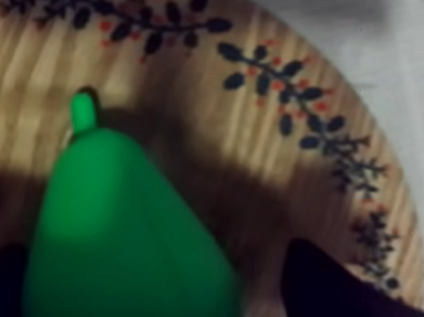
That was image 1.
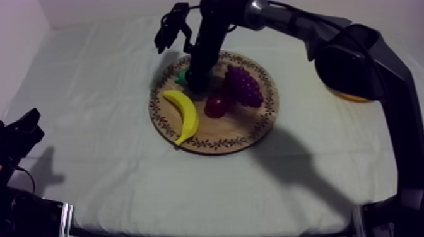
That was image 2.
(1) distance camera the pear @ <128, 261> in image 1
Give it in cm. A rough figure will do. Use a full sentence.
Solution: The pear @ <128, 261> in image 1 sits 9 cm from the camera.
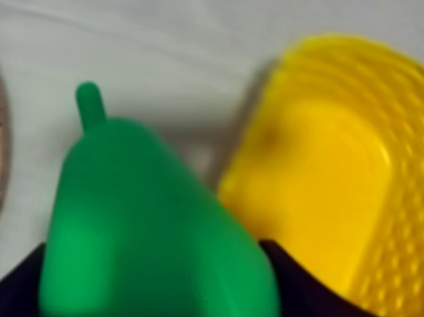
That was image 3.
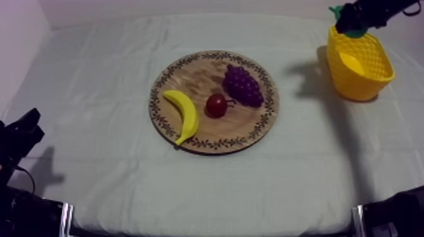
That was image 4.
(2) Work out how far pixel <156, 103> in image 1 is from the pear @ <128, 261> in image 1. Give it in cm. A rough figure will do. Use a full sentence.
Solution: Going straight from pixel <156, 103> in image 1 to the pear @ <128, 261> in image 1 covers 6 cm.
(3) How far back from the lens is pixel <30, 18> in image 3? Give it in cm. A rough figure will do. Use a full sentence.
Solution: Relative to the camera, pixel <30, 18> in image 3 sits at a depth of 34 cm.
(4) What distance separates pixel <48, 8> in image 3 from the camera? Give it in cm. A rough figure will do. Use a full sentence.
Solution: Relative to the camera, pixel <48, 8> in image 3 sits at a depth of 34 cm.
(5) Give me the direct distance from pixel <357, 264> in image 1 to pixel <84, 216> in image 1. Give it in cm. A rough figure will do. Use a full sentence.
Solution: Measured point to point, pixel <357, 264> in image 1 and pixel <84, 216> in image 1 are 11 cm apart.
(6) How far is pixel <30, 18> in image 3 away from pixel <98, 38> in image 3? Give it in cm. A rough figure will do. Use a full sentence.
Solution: Measured point to point, pixel <30, 18> in image 3 and pixel <98, 38> in image 3 are 7 cm apart.
